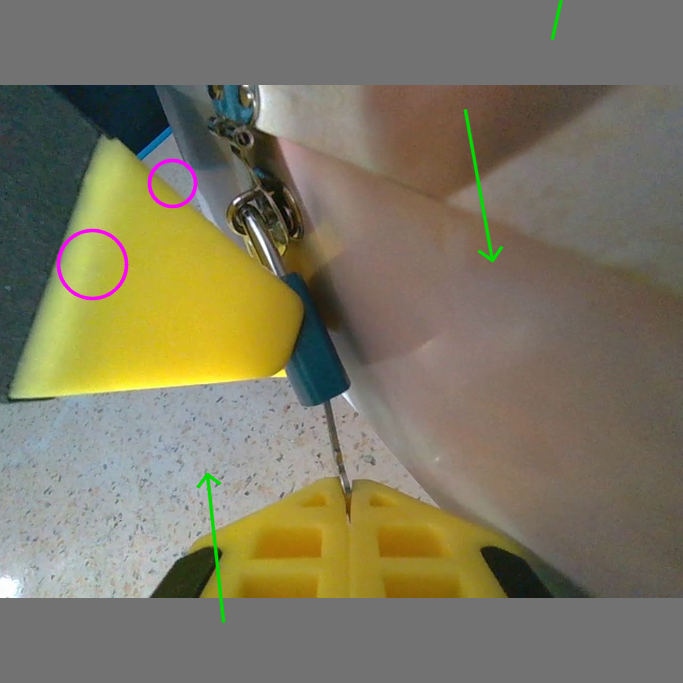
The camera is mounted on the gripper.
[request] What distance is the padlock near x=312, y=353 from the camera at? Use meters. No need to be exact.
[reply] approximately 0.08 m
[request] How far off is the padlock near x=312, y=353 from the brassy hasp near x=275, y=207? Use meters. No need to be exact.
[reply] approximately 0.03 m
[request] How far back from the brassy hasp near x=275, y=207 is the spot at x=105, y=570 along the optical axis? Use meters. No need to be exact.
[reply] approximately 0.11 m
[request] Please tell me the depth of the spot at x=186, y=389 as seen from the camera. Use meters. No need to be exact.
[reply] approximately 0.25 m
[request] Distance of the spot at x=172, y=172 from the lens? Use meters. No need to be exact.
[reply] approximately 0.47 m
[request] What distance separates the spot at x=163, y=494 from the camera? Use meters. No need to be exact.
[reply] approximately 0.21 m
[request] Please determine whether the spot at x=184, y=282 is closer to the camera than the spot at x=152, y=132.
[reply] yep
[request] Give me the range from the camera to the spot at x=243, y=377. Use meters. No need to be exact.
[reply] approximately 0.07 m
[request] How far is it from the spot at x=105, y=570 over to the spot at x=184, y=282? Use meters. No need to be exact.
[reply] approximately 0.21 m
